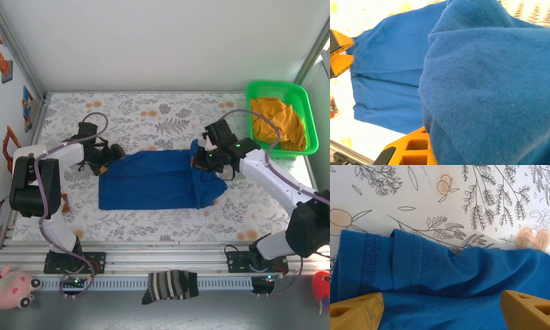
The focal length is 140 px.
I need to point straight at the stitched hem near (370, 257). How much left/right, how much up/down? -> 1.6 inches left; 1.3 inches up.
